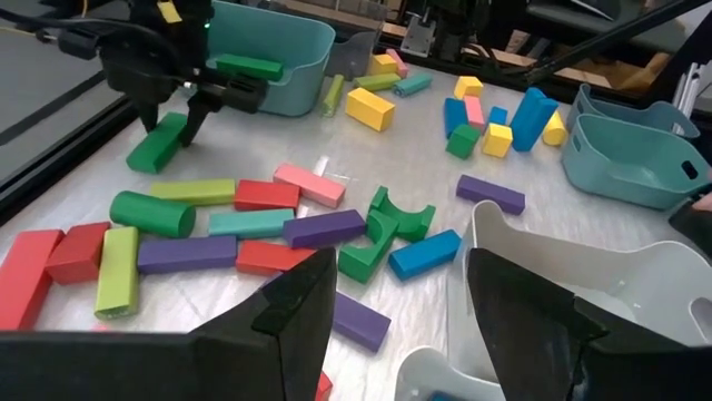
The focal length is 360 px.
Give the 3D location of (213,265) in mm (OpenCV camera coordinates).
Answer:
(-123, 51, 303)

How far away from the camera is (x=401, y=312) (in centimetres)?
30.7

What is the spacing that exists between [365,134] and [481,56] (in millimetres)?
347

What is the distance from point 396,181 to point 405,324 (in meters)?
0.18

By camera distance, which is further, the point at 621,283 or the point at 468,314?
the point at 621,283

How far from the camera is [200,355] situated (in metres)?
0.04

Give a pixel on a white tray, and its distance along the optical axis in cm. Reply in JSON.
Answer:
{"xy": [579, 280], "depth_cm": 34.4}

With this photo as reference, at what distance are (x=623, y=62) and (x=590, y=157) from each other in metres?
0.67

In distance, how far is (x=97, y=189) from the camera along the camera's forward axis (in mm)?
346

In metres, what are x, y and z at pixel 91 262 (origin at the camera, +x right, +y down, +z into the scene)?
(-0.204, 0.044, 0.272)

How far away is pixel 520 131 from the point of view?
1.605ft

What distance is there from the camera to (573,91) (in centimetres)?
63.8

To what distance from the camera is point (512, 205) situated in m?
0.40

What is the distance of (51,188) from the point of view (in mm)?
338

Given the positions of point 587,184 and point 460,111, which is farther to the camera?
point 460,111

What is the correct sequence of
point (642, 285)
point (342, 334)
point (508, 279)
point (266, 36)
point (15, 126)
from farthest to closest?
point (15, 126) → point (266, 36) → point (642, 285) → point (342, 334) → point (508, 279)

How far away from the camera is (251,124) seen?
17.87 inches

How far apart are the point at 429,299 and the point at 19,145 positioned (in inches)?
80.10

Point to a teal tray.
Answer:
[292, 60]
